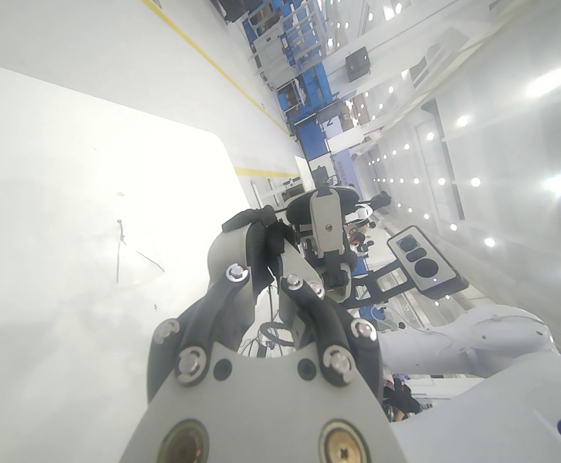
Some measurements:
**Distance from point (x=500, y=74) to point (x=334, y=95) in meters? Just the number.**
3.05

**What distance separates point (x=334, y=95) from the camera in meters? Just the number.**
5.07

**Point (x=281, y=181) — depth in meters? Just the number.**
3.73

**In this picture, how far from the camera is point (x=476, y=19) in meters? Just the number.**
3.63

**camera to point (x=501, y=150) distance pls
(Unit: meters) Just the number.**
3.86

